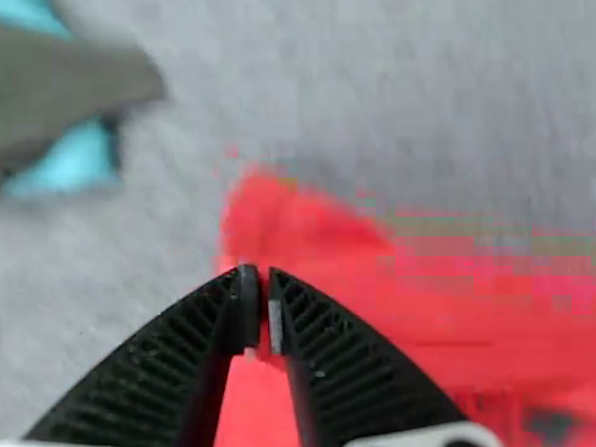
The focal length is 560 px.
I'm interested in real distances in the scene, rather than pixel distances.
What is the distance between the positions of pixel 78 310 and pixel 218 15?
0.145 metres

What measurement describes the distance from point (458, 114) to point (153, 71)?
14.0cm

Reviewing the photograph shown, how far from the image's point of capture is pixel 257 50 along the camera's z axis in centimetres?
24.7

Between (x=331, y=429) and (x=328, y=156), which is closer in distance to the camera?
(x=331, y=429)

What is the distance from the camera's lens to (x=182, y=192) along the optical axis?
9.68 inches

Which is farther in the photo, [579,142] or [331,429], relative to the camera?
[579,142]

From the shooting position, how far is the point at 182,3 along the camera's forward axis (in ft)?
0.795

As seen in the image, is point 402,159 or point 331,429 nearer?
point 331,429

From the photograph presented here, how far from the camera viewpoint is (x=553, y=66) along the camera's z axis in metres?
0.260

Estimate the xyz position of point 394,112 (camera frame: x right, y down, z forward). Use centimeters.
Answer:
(4.4, -5.1, 25.3)

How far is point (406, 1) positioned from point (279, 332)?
0.191m

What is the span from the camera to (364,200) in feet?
0.836

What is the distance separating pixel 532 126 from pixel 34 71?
22.3 centimetres

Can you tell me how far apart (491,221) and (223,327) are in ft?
0.603

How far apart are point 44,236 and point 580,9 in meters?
0.266

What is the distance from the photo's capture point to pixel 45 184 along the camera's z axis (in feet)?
0.783

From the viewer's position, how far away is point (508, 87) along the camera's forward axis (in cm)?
25.8

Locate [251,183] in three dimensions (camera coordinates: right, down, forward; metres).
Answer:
(-0.021, -0.018, 0.248)

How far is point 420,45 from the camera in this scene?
253 millimetres

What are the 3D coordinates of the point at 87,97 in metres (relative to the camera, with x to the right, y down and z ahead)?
(-0.092, -0.055, 0.238)

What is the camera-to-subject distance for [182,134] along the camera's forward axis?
245mm
